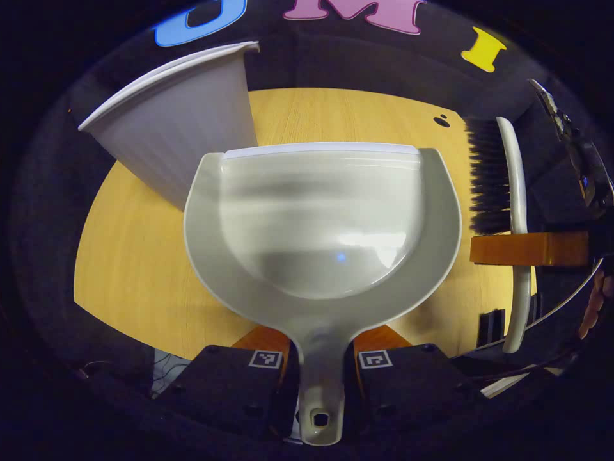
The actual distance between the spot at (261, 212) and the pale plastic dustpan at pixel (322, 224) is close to 1.9 inches.
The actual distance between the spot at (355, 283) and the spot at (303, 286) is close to 1.5 inches.
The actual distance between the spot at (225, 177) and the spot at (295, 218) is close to 2.9 inches.
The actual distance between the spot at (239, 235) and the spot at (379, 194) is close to 4.7 inches.
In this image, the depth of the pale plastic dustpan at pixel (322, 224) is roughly 6.1 inches.
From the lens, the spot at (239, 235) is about 6.2 inches away.
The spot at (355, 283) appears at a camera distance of 5.7 inches.
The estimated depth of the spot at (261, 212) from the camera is 6.2 inches.
